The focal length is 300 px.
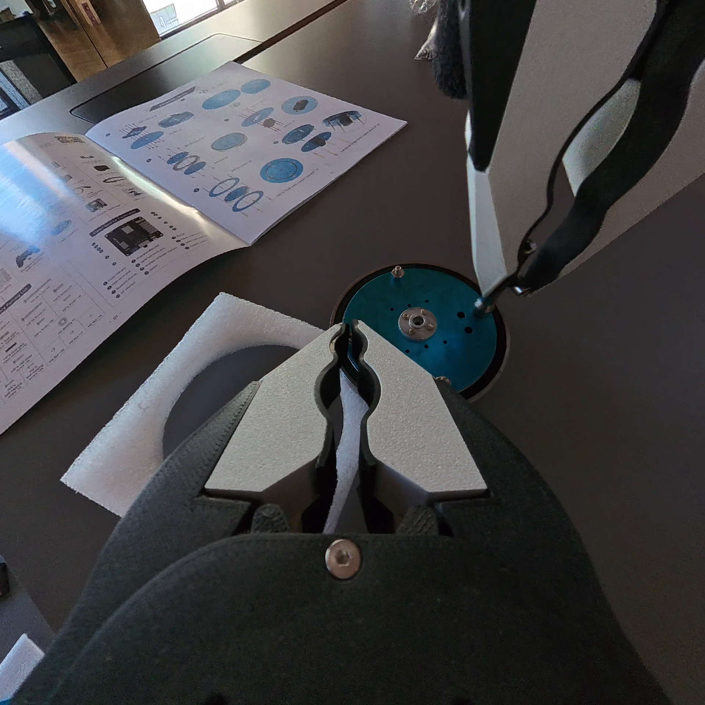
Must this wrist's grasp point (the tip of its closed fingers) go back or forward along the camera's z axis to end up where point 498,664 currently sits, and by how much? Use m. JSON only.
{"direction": "back", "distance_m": 0.113}

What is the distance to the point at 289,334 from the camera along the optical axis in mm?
171

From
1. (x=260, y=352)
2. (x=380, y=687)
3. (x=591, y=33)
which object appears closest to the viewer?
(x=380, y=687)

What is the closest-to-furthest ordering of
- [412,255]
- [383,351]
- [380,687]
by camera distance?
[380,687]
[383,351]
[412,255]

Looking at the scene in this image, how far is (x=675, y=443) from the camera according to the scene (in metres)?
0.15

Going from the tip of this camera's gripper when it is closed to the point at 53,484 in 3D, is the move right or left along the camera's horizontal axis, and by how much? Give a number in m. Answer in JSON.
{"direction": "left", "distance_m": 0.158}

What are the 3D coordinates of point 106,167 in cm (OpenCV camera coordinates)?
(-23.1, -17.4, 27.7)

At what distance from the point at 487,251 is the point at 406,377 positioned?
5.9 cm

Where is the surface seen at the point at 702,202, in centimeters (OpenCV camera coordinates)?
(26.1, -11.2, 22.0)

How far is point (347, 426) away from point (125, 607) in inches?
4.27

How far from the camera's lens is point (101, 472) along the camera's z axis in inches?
5.06

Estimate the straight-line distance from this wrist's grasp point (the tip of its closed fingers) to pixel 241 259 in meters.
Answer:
0.12

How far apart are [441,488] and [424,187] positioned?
0.26 m

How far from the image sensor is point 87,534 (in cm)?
14.5

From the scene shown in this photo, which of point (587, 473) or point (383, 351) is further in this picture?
point (587, 473)

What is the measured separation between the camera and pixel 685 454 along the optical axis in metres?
0.14

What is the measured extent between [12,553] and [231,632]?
0.615 feet

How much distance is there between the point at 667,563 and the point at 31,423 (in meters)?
0.33

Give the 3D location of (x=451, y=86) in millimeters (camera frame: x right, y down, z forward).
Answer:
(29, -78, 87)

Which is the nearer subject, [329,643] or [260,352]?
[329,643]

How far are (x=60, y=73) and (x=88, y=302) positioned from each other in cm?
201.9

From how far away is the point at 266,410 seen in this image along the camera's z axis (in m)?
0.09

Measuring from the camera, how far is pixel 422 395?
9.0 cm

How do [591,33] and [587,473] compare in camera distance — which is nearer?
[591,33]

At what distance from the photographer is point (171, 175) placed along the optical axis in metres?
0.28

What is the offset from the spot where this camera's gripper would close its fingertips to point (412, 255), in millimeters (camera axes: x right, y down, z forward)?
(45, -57, 63)

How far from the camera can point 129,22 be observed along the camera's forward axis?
124.17 inches
